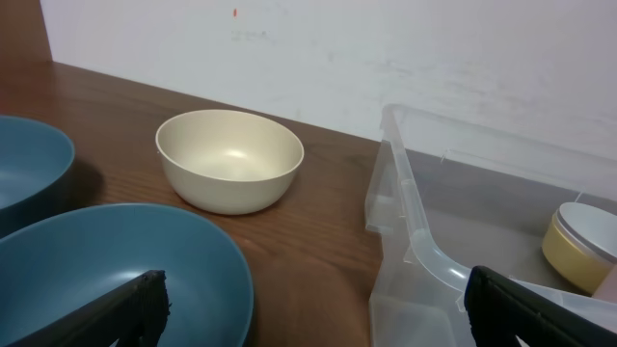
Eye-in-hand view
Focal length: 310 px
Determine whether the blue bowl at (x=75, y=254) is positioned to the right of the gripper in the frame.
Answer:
no
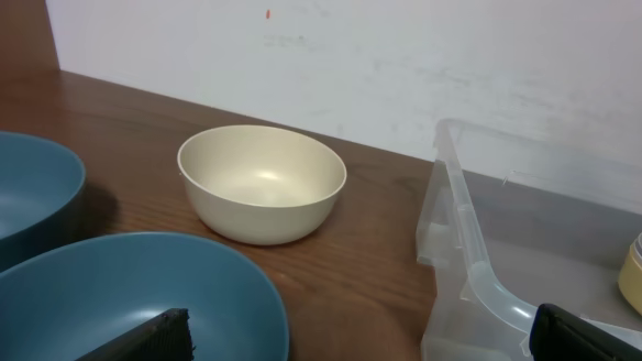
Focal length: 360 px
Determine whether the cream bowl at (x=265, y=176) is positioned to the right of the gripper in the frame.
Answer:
no
